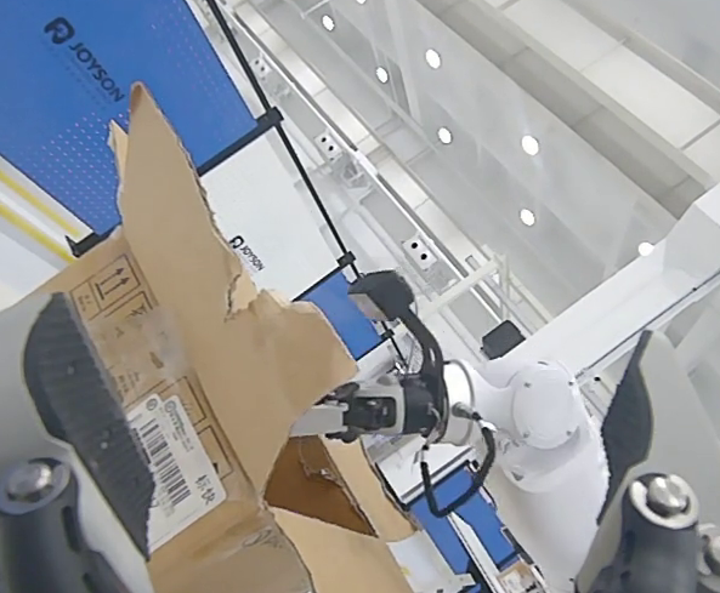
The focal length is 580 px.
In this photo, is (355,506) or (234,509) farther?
(355,506)

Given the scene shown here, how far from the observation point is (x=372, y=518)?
61.0cm

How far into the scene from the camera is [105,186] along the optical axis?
2.60 meters

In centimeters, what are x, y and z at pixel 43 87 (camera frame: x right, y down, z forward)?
(-118.7, -78.3, 214.9)

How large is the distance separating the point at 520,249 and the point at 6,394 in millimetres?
7409

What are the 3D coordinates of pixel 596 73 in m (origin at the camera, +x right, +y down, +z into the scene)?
(2.220, -2.098, 5.447)

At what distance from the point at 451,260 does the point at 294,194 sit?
14.505 ft

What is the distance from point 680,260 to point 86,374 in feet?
19.14

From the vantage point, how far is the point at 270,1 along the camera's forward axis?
8.23 metres

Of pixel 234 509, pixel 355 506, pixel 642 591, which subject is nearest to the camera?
pixel 642 591

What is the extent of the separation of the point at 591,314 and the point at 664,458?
560.5cm

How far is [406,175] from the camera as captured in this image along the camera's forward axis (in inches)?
307.86

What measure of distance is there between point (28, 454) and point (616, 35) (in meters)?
6.55

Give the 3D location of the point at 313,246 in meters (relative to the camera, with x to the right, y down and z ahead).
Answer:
(-0.285, -0.314, 3.681)

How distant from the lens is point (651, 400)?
0.339 ft

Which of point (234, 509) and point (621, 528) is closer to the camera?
point (621, 528)

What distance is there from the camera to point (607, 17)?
5.54 m

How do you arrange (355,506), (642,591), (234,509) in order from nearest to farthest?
(642,591) < (234,509) < (355,506)

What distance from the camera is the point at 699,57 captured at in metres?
5.06

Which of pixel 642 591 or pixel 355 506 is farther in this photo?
pixel 355 506

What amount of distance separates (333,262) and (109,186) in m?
1.62

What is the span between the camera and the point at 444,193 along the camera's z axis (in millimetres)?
7656

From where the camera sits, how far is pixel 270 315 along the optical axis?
274 millimetres
